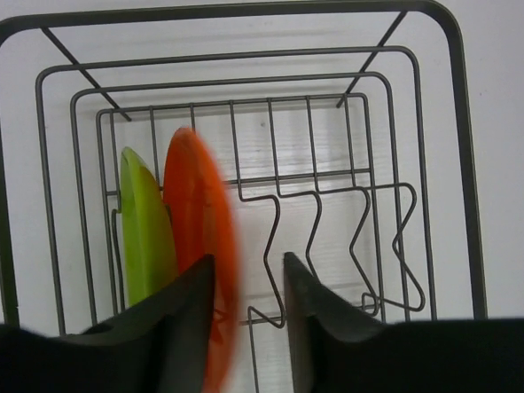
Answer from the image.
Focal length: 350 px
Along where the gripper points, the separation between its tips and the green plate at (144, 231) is 1.1 cm.
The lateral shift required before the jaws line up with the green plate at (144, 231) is 4.5 cm left.
